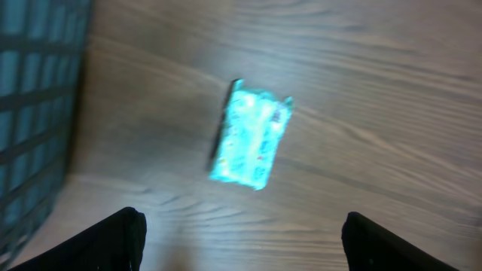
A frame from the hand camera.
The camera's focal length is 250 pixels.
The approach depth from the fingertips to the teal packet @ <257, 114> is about 20.2 centimetres.
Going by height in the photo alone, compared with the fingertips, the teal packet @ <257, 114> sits higher.
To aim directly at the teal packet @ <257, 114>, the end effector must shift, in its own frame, down.
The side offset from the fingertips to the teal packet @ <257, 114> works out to 1.8 centimetres right.
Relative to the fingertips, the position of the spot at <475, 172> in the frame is higher.
